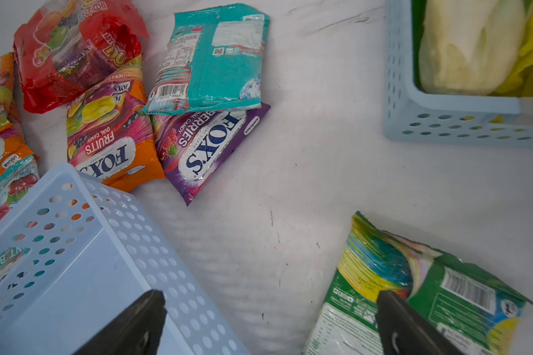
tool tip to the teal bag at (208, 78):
0.223 m.
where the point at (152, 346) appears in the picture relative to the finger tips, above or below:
Below.
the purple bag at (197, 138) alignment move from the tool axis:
Left by 0.081 m / up by 0.010 m.
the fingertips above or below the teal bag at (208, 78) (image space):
Below.
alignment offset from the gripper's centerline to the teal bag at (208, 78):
Left by 0.069 m / up by 0.065 m.
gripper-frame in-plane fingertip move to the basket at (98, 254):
Left by 0.196 m / down by 0.103 m.
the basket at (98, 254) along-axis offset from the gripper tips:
0.127 m.
